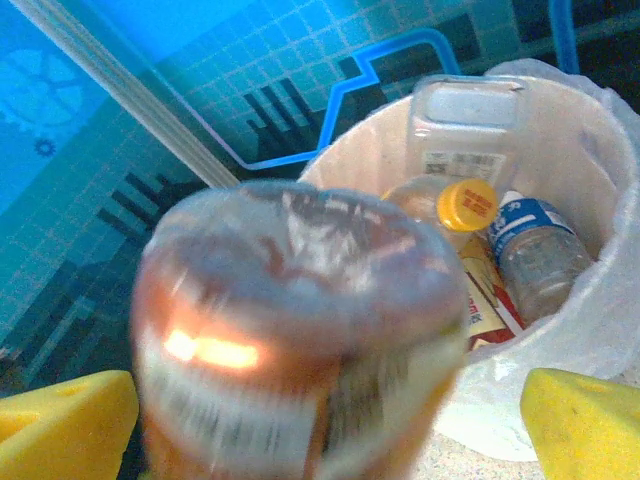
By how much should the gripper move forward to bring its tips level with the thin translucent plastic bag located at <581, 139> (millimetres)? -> 207
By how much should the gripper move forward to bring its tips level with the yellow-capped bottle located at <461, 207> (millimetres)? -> 137
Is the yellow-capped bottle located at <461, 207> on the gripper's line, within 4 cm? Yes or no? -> No
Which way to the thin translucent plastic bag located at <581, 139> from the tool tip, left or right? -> right
